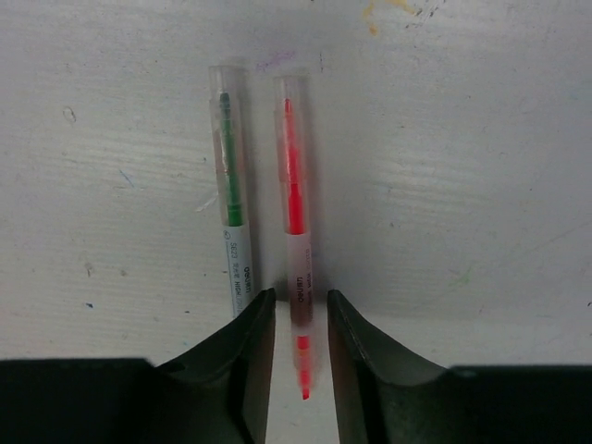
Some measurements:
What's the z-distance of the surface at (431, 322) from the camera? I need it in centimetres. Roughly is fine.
16 centimetres

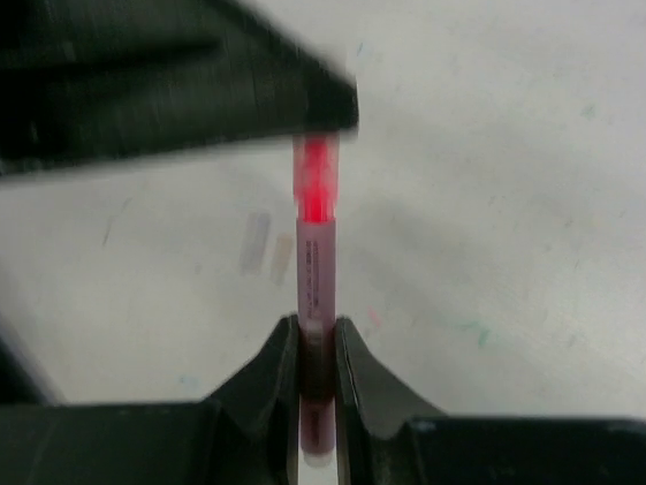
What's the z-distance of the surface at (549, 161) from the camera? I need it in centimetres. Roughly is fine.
27 centimetres

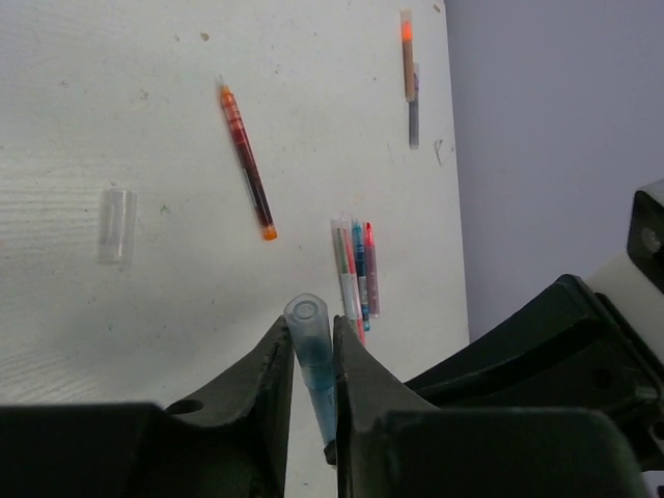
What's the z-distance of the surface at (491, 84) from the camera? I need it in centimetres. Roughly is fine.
71 centimetres

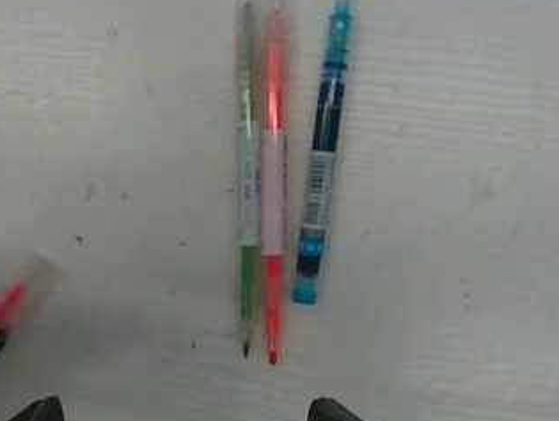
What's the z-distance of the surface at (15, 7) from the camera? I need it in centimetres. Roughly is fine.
29 centimetres

